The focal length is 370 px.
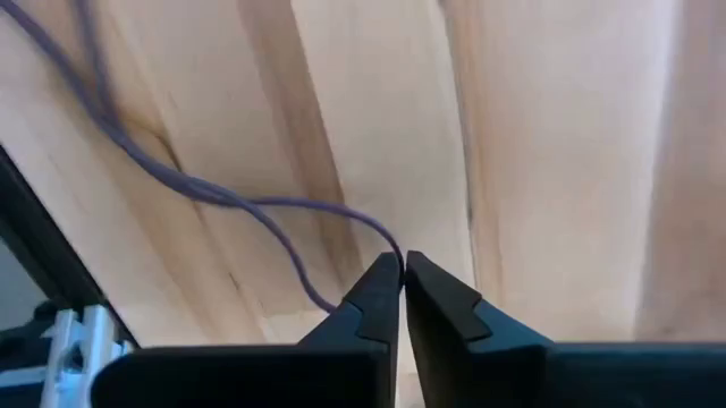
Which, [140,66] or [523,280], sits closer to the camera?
[140,66]

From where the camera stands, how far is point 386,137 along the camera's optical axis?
3.91 inches

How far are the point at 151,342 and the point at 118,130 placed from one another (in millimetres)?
84

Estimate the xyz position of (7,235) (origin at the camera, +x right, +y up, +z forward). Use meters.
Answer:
(-0.118, -0.010, 0.119)

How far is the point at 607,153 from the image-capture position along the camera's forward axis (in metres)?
0.098

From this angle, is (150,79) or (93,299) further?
(93,299)

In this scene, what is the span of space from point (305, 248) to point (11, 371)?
0.108 m

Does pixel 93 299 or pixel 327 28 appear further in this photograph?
pixel 93 299

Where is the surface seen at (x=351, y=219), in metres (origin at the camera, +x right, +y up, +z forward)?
(-0.006, -0.005, 0.111)

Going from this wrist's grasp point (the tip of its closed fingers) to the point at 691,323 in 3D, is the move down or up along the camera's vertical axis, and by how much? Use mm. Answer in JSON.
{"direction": "down", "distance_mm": 22}

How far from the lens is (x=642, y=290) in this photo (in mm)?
117

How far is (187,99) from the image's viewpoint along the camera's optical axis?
3.83 inches

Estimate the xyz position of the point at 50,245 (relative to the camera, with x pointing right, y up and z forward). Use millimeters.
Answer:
(-105, -14, 120)

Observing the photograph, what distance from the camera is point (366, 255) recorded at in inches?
4.59

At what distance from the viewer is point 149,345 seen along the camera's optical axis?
0.140 meters

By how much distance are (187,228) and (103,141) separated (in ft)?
0.110

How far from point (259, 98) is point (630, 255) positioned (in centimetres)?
11.8

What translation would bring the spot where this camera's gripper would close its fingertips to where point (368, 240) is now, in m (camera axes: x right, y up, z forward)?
(-0.011, 0.007, 0.005)

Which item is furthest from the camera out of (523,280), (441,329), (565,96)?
(523,280)

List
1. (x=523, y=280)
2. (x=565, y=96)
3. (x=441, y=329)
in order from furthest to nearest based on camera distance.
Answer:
(x=523, y=280)
(x=565, y=96)
(x=441, y=329)

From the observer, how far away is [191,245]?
11.8 cm

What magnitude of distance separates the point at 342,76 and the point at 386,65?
1.1 cm

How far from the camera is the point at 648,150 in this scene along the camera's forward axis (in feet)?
0.318

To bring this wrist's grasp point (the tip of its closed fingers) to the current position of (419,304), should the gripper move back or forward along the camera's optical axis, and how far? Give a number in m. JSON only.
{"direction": "back", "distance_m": 0.026}

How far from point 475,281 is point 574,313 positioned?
36mm

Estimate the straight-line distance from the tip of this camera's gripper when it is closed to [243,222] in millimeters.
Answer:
51

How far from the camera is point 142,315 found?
13.4 centimetres
